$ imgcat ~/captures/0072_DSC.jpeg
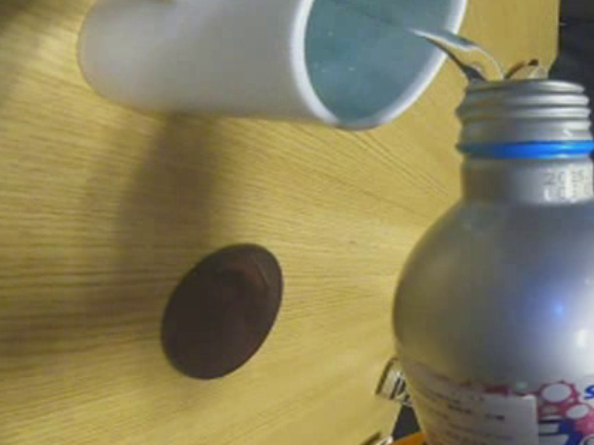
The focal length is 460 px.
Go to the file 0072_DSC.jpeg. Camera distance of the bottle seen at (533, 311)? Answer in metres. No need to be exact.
Roughly 0.07 m.
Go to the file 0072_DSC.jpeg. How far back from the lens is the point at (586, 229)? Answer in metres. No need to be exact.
0.08 m.
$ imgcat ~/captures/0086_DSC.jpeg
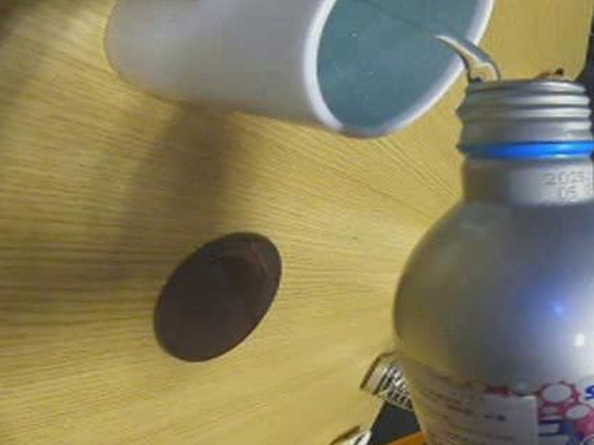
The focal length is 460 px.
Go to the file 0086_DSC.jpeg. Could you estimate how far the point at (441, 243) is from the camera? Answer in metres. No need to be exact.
Depth: 0.09 m.
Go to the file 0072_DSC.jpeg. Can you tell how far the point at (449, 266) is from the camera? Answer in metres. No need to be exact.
That's 0.09 m.
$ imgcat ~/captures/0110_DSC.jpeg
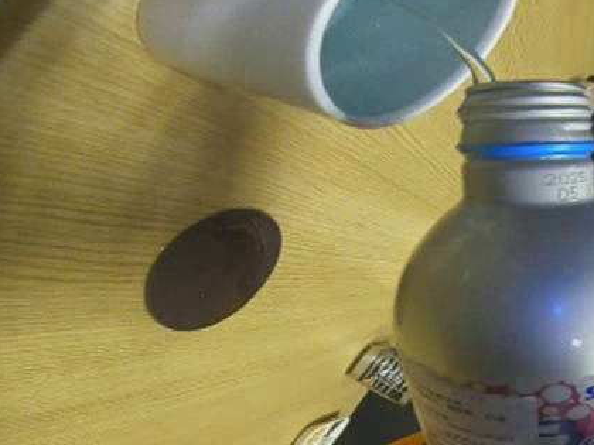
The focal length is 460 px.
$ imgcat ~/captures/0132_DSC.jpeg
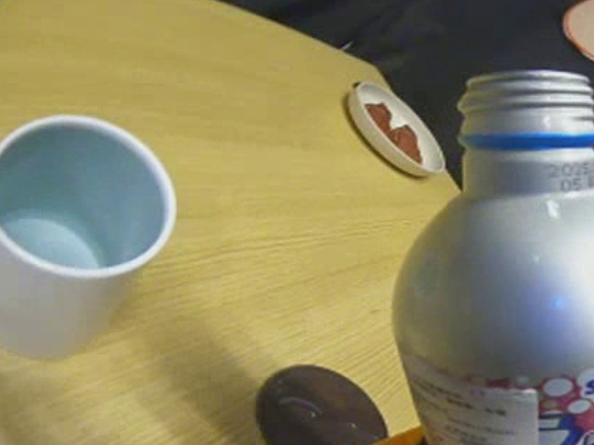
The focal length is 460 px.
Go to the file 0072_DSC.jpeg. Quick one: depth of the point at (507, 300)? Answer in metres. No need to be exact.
I'd estimate 0.08 m.
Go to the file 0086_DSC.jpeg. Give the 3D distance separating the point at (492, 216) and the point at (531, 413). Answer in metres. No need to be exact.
Approximately 0.05 m.
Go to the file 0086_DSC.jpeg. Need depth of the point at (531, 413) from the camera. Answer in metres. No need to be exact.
The camera is 0.08 m from the point at (531, 413).
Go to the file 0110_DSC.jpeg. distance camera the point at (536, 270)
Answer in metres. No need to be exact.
Close to 0.08 m.
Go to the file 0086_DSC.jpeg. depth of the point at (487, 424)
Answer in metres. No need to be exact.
0.08 m from the camera.
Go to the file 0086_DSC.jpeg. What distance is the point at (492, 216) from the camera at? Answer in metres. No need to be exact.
That's 0.09 m.
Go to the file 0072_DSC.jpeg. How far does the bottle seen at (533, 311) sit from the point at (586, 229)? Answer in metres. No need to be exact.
About 0.02 m.
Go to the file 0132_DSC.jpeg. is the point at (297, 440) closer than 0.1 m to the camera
no
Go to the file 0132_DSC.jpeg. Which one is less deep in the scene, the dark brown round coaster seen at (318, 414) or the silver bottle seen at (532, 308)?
The silver bottle is the nearer one.
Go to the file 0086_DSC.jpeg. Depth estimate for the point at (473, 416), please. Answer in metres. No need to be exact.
The point at (473, 416) sits about 0.09 m away.
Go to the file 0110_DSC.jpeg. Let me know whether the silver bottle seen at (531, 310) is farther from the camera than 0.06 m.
yes
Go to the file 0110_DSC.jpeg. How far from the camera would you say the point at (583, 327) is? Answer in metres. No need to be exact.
Looks like 0.07 m.
